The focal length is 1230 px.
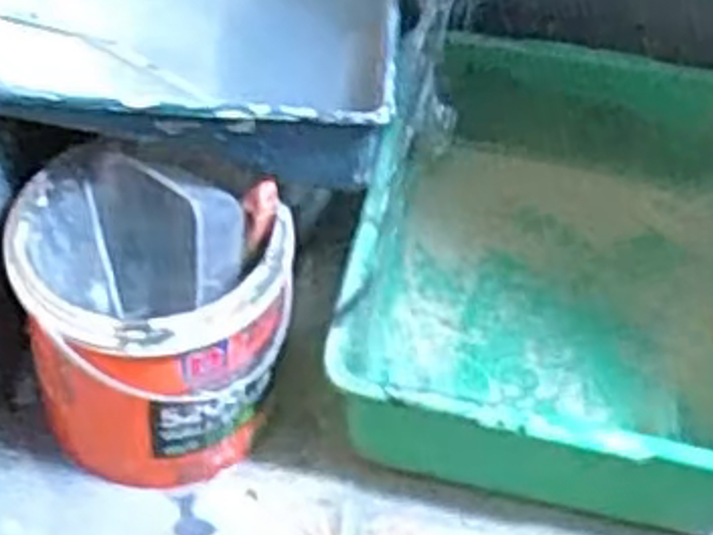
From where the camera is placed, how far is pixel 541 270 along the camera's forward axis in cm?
104.8

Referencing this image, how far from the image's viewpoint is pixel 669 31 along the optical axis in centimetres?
103.2

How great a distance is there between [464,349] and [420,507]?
14.1 cm

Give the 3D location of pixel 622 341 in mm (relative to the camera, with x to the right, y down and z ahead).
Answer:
(204, 55, 993)

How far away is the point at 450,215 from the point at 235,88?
0.292 metres

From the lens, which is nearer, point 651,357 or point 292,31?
point 292,31

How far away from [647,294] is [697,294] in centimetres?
3.9

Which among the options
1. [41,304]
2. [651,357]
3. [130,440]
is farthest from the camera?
[651,357]

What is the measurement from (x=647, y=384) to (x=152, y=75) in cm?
43.5

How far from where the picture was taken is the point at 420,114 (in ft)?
2.690

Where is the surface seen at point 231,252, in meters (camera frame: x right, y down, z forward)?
(-0.083, -0.010, 0.814)

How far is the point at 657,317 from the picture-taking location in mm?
1020

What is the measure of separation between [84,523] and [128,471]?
4.7cm

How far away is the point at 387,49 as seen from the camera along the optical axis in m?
0.808

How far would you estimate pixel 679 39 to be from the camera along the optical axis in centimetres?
103.3

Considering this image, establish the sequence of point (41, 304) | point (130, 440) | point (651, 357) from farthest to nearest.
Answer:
point (651, 357) > point (130, 440) > point (41, 304)

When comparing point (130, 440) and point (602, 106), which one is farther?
point (602, 106)

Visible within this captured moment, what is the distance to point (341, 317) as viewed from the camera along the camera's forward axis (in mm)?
843

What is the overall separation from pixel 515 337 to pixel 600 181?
175 mm

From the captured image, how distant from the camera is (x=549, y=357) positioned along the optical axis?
975 millimetres

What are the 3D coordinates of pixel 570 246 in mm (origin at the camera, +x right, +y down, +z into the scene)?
(177, -20, 1058)

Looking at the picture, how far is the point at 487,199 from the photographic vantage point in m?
1.065
